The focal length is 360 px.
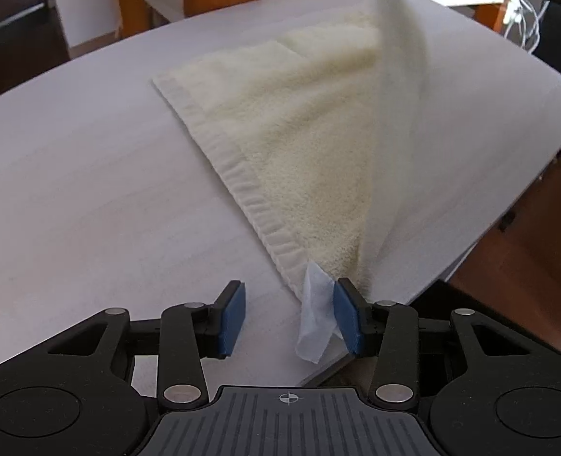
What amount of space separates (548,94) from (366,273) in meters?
0.321

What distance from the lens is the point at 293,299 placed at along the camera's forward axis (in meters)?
0.170

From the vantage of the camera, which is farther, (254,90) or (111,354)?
(254,90)

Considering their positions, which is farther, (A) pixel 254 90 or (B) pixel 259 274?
(A) pixel 254 90

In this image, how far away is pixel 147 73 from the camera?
291 millimetres

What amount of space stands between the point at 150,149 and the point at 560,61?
3.869 ft

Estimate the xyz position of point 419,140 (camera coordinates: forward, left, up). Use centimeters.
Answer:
(23.7, -9.9, 6.1)

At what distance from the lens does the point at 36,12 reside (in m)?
2.053

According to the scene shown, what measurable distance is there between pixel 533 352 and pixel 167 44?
38.5 cm

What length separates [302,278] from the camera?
17.6cm

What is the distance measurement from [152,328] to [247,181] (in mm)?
132

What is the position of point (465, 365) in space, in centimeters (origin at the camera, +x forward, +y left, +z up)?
(6.6, -3.9, -3.0)

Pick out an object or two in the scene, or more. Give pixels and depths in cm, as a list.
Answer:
- cream towel [311, 135]: 23.8 cm
- white table [45, 172]: 21.8 cm
- white label [315, 325]: 16.0 cm

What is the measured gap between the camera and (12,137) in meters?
0.244

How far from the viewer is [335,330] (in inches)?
6.26

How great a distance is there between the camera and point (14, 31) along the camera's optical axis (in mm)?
1905

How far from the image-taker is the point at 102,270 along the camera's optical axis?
17.7 centimetres
